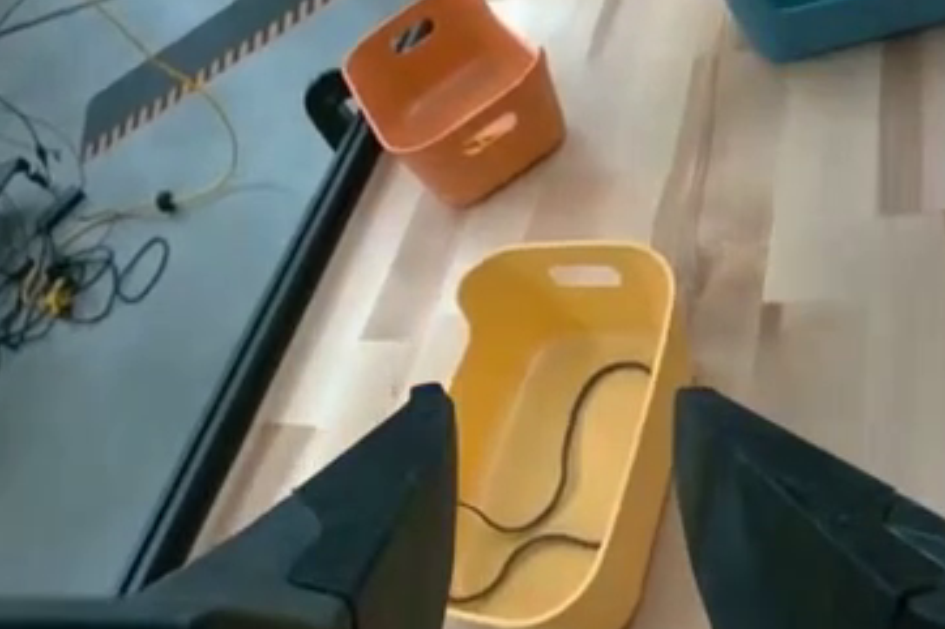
Along the gripper's pointing direction, would the yellow basket at (x=567, y=304) lie beyond a 12 cm advance?
a) Yes
b) No
a
